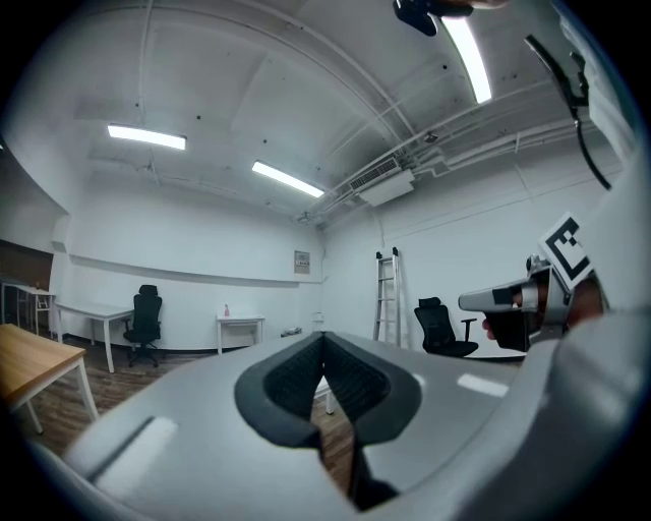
Input: I'm trying to figure out if pixel <239, 180> or pixel <291, 307> is closer to the camera. Which?
Output: pixel <239, 180>
Input: I'm trying to figure out if pixel <385, 230> or pixel <331, 261> is closer to the camera. Which?
Output: pixel <385, 230>
Input: I'm trying to figure out if pixel <227, 206> or pixel <320, 311> is closer to the camera. Which?
Output: pixel <227, 206>
Input: From the camera, how far is pixel <236, 307> (m)? A rough figure will do. Just the number.
Output: 2.4
Input: Estimate, in the real 3D scene, the distance from pixel <227, 206> to pixel <239, 180>. In m, please. A rough figure will do. Just the number.
Output: 0.5
Input: Using depth, how far is pixel <236, 307> from pixel <385, 230> (m)? A rough figure will do. Just the number.
Output: 3.0
